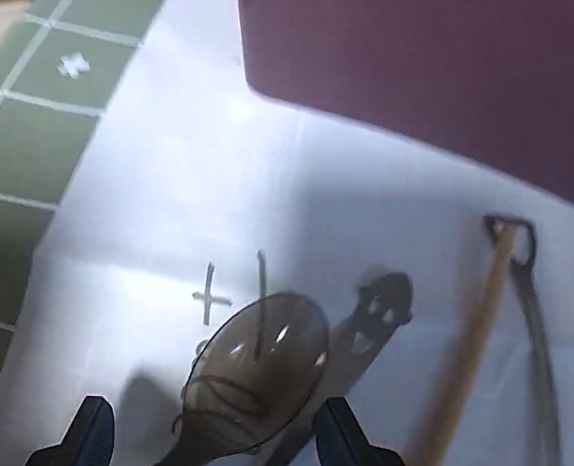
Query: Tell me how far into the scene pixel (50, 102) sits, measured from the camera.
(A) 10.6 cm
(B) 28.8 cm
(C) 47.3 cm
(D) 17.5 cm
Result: D
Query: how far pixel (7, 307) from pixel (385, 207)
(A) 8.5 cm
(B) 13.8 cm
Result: B
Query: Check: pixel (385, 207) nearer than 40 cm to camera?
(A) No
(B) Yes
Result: B
